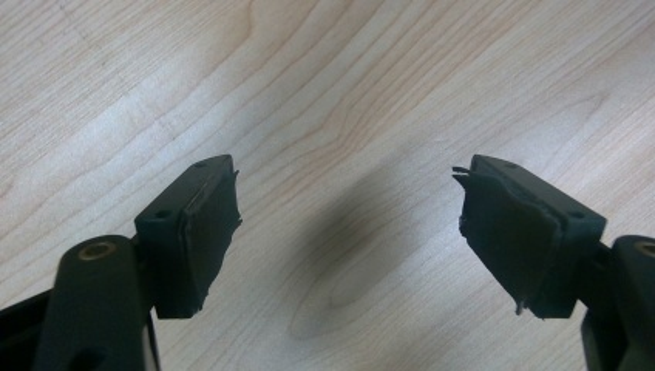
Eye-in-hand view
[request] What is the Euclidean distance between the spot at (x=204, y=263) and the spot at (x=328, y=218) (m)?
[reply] 0.072
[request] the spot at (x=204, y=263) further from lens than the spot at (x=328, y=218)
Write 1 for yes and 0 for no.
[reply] 0
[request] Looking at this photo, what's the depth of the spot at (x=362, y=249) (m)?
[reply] 0.146
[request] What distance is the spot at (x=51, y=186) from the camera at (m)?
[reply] 0.149
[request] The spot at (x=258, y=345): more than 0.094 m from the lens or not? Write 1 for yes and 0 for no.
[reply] 1
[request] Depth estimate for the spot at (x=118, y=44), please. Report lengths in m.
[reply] 0.153
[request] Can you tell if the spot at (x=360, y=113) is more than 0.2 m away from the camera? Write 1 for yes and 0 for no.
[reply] 0
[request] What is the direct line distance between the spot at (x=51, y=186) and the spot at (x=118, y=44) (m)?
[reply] 0.071
